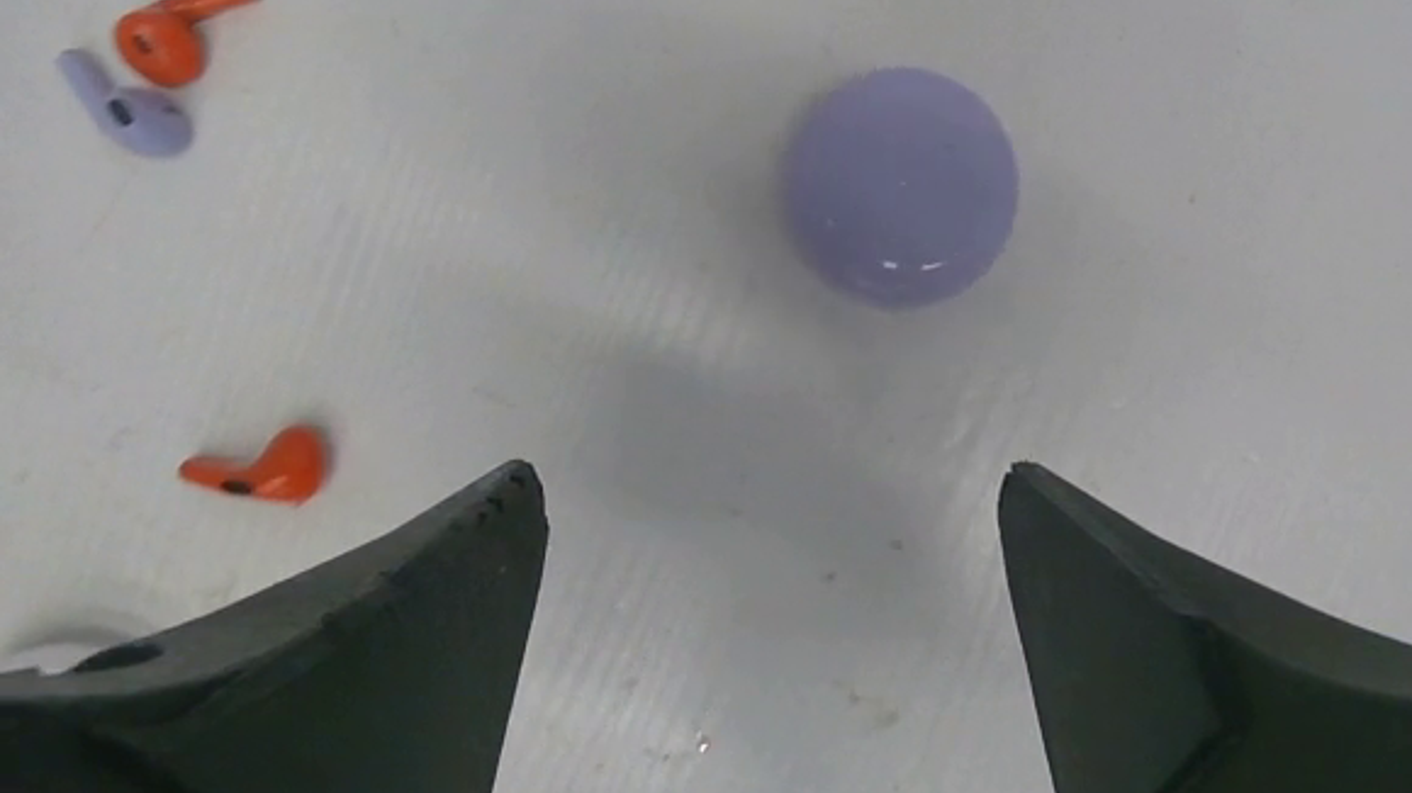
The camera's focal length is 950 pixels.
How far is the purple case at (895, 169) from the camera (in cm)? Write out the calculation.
Actual size ≈ 4.9 cm
Edge pixels: (876, 72), (923, 305)
Size in pixels = √((923 - 876)² + (305 - 72)²) = 238 px
Depth = focal length · actual size / size in pixels = 950 · 4.9 / 238 = 19.6 cm
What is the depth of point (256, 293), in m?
0.211
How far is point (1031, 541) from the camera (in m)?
0.133
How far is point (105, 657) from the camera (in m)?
0.075
